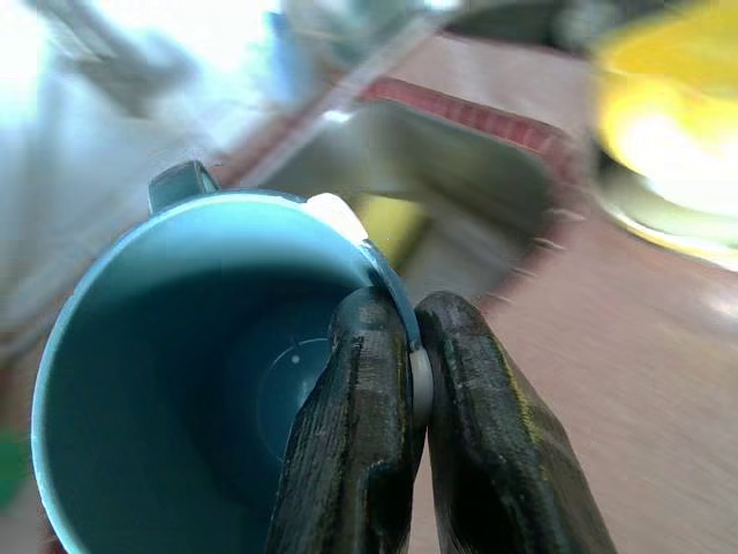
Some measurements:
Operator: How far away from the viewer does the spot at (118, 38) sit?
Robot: roughly 0.433 metres
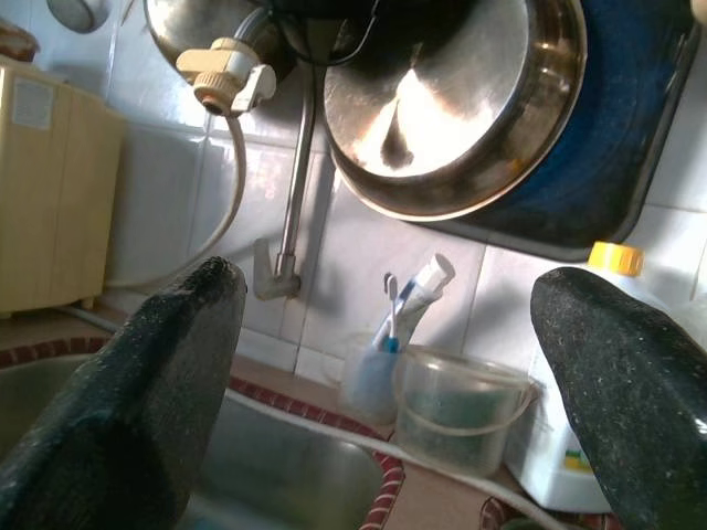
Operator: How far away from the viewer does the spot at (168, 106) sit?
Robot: roughly 0.606 metres
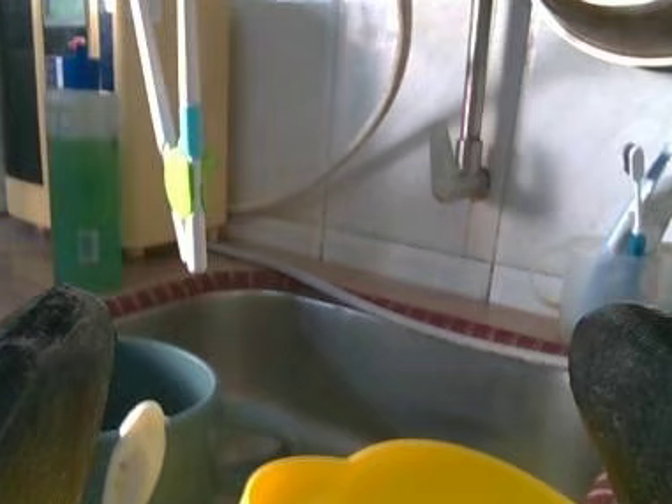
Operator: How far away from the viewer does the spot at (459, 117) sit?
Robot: roughly 0.647 metres
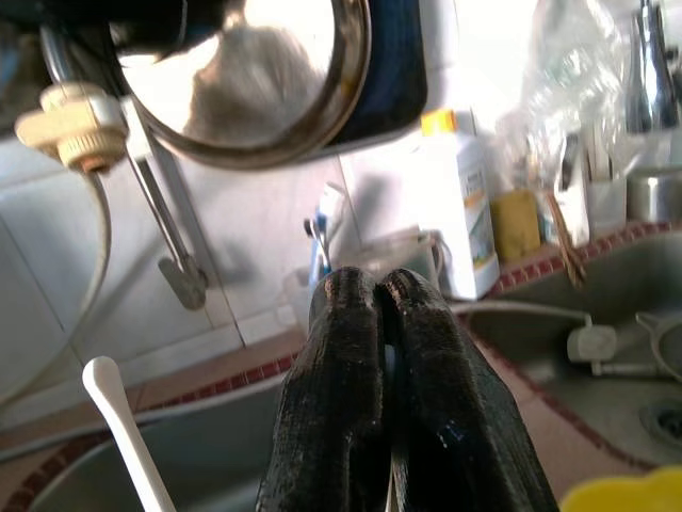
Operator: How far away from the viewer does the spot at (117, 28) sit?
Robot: roughly 0.391 metres
